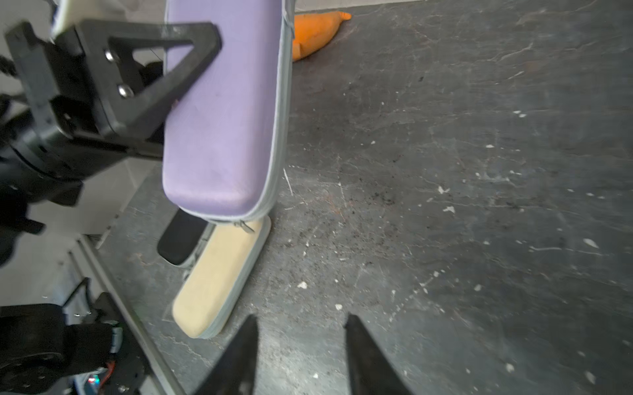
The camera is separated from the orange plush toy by 0.425 metres.
